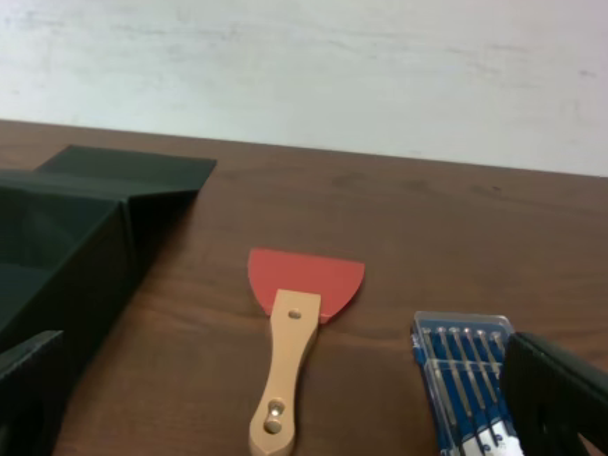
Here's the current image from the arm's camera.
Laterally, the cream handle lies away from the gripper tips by 0.2 inches to the right.
